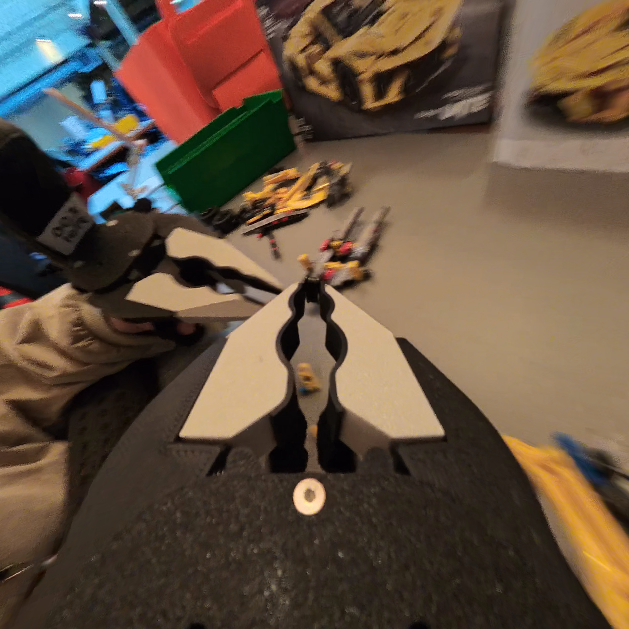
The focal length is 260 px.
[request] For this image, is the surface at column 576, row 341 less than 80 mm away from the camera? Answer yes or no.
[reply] No.
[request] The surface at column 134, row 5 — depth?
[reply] 4452 mm.
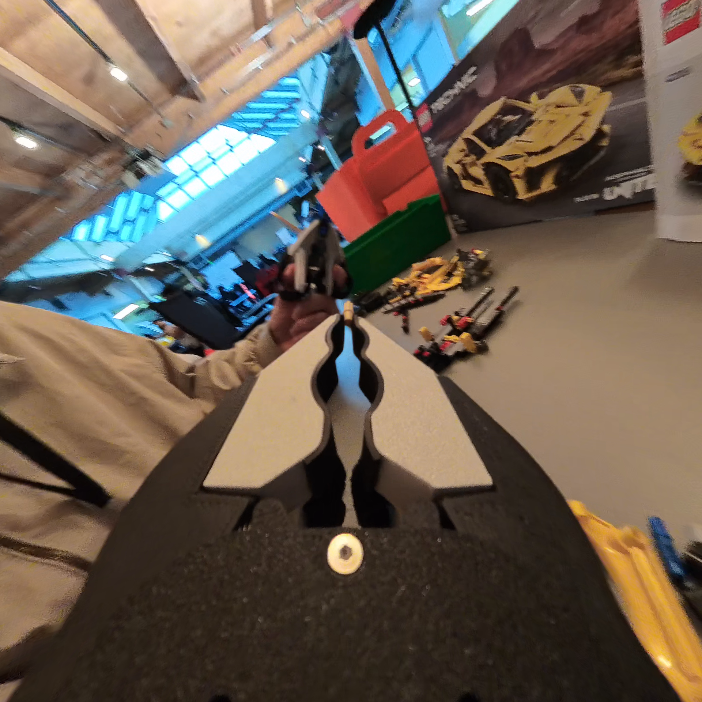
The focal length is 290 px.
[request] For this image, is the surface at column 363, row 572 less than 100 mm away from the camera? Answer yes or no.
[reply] Yes.
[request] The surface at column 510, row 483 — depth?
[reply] 64 mm.
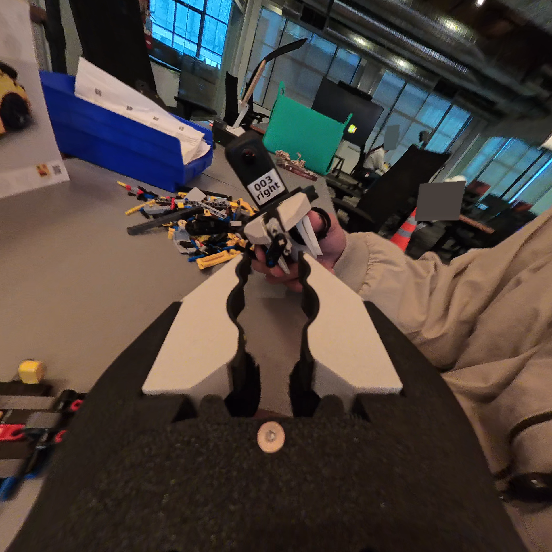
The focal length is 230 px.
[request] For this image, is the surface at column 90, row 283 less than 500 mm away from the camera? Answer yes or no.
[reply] Yes.
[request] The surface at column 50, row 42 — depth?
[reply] 480 mm.
